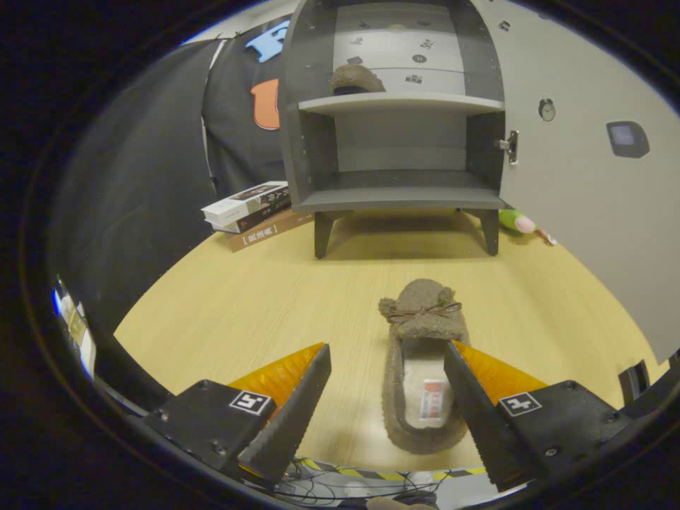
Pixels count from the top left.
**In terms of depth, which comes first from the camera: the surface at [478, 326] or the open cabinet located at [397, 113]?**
The surface at [478, 326] is closer to the camera.

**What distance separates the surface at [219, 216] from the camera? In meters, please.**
The camera is 0.481 metres from the surface at [219, 216].

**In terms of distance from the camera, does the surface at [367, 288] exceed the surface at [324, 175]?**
No.

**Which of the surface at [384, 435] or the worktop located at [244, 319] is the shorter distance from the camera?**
The surface at [384, 435].

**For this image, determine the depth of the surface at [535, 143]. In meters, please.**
Looks like 0.178 metres.

